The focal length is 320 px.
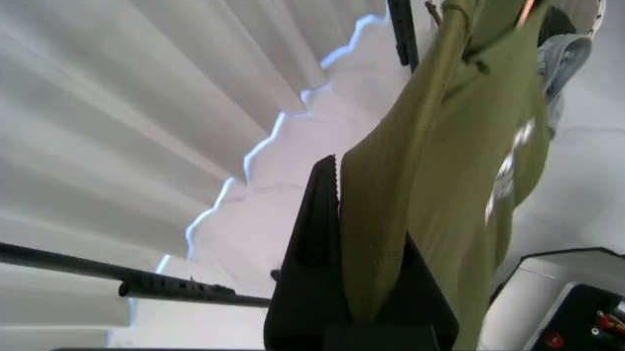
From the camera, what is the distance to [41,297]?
110.0 centimetres

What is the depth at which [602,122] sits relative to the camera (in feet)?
3.305

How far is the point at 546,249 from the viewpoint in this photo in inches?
36.69

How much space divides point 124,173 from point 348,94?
935 mm

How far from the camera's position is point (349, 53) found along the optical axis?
152.0 centimetres

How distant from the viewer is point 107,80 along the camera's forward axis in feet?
2.994

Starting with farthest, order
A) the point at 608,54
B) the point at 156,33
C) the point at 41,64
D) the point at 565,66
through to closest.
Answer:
the point at 608,54 → the point at 156,33 → the point at 41,64 → the point at 565,66

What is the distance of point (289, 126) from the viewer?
1.488m

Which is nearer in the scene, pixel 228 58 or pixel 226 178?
pixel 228 58

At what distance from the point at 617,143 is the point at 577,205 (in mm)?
235

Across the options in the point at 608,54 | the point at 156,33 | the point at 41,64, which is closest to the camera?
the point at 41,64

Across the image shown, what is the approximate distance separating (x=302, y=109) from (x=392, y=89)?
40.1 centimetres

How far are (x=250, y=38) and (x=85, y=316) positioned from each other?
1.213m

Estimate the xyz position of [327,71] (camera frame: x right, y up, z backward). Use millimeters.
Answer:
(73, 487, -1517)

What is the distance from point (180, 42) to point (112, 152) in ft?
1.353

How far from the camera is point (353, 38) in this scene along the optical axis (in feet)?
5.039

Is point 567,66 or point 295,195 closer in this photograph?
point 567,66

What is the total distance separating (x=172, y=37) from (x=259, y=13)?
31.7 cm

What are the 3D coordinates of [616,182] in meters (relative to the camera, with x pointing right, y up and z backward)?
(0.881, -0.022, -0.930)

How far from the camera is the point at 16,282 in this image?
101.6 cm

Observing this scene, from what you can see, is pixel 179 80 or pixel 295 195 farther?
pixel 295 195

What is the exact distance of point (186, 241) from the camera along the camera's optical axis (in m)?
1.413

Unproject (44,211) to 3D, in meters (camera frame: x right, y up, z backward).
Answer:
(-0.795, -0.108, -0.950)
